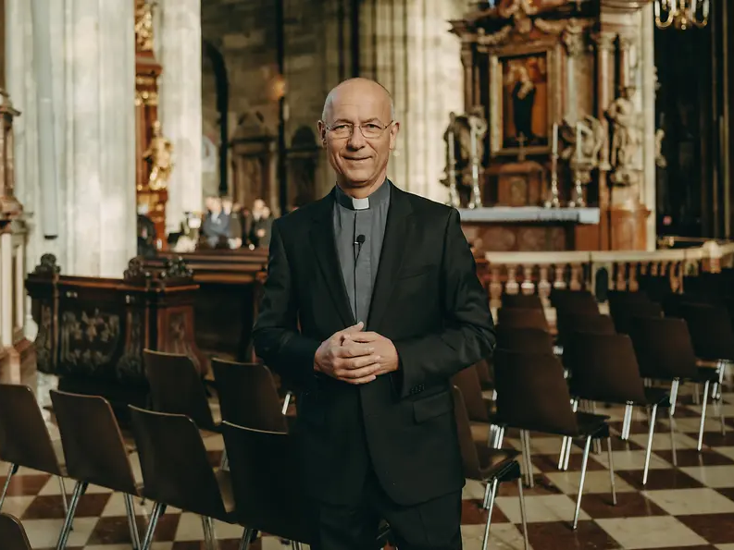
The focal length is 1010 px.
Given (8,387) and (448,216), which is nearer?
(448,216)

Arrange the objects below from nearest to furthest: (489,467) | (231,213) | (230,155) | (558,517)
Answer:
(489,467) → (558,517) → (231,213) → (230,155)

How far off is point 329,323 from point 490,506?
7.03 ft

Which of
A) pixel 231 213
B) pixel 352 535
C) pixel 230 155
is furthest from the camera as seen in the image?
pixel 230 155

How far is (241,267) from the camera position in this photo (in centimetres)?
915

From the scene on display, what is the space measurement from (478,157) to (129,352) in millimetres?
11452

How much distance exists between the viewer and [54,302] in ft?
26.3

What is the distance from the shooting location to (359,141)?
253 centimetres

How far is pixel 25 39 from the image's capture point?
787 cm

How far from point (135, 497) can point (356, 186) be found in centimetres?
389

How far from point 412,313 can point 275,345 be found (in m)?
0.37

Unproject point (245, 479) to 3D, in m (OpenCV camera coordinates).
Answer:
(-0.43, 0.73, 3.58)

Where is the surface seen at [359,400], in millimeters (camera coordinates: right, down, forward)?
(-19, 317, 2539)

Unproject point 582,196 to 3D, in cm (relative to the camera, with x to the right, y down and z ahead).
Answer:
(368, -134, 1715)

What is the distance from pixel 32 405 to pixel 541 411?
2613 mm

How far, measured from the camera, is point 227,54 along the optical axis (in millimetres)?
26241

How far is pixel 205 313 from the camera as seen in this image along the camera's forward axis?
30.8ft

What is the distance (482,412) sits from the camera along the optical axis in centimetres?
554

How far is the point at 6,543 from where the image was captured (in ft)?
7.90

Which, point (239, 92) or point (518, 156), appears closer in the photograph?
point (518, 156)

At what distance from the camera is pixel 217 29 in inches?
1049

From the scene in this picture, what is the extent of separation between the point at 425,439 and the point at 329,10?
2205cm

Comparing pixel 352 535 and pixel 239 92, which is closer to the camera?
pixel 352 535
